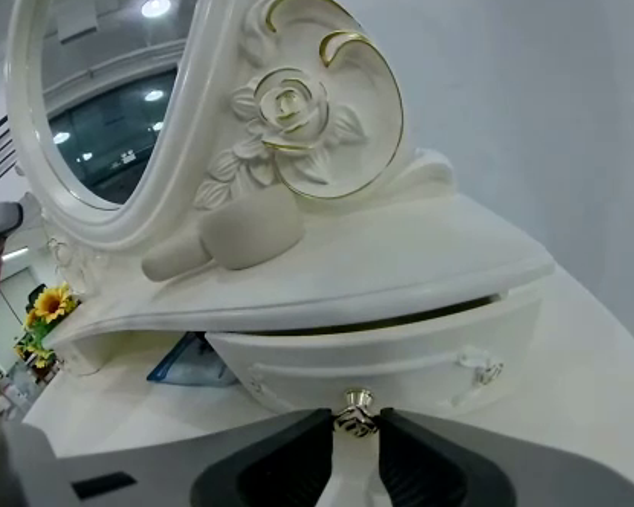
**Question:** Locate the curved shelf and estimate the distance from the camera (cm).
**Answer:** [364, 272], 10.3 cm

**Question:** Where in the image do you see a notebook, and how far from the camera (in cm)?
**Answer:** not found

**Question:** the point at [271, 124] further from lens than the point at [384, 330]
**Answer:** yes

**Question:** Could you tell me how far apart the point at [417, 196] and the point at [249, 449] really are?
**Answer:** 20.2 cm

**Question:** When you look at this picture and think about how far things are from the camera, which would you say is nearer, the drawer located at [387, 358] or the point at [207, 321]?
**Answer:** the drawer located at [387, 358]

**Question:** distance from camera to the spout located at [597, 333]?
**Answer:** not in the image

